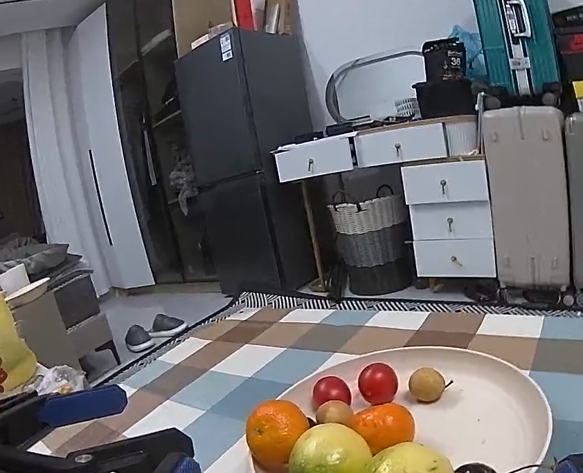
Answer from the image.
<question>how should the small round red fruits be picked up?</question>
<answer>gently, with a light grip so they don't get squashed</answer>
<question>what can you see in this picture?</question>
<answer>a plate of fruit on a checkered cloth, a dark fridge, a white desk with drawers, a woven basket, suitcases and a pair of shoes.</answer>
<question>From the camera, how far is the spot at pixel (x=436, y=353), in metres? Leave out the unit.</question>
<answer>0.35</answer>
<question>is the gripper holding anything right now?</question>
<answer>no, nothing</answer>
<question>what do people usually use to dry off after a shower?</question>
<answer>a towel</answer>
